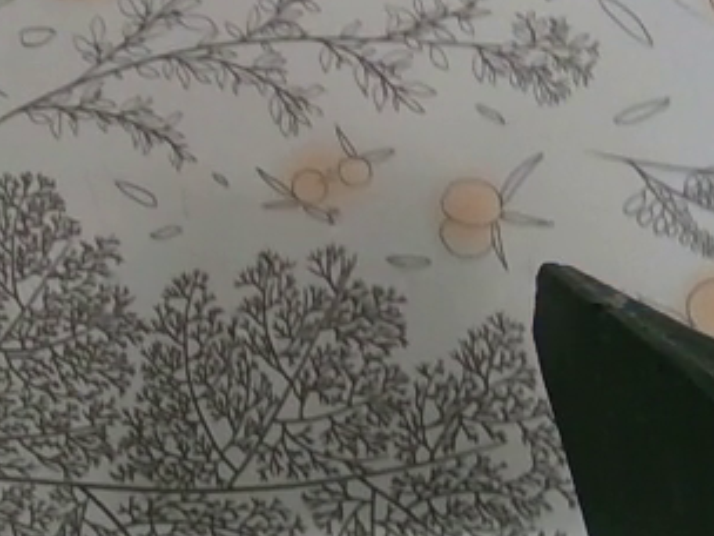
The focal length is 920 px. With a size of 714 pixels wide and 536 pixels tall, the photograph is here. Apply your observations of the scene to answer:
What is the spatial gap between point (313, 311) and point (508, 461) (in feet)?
0.143

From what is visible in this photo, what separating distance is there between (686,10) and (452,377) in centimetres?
8.5

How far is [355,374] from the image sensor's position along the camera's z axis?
17.3cm

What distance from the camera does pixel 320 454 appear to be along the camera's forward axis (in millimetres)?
172

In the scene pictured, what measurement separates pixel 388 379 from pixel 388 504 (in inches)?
0.85

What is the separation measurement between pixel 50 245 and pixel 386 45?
76 millimetres

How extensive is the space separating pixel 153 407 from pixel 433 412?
0.168 ft

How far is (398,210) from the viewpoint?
0.580ft

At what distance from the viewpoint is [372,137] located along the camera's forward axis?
17.8cm

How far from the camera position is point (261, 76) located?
0.178 meters

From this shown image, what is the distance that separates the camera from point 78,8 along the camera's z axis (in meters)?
0.178

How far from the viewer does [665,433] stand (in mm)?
108

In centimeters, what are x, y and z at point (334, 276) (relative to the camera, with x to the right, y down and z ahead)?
(-0.4, 0.1, 17.5)

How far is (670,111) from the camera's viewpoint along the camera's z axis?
7.13 inches

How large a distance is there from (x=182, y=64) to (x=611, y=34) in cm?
8.4

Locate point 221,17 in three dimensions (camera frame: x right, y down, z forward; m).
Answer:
(-0.027, -0.050, 0.179)

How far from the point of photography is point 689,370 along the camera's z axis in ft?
0.343

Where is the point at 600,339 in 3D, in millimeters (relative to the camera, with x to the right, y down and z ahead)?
(31, 9, 125)
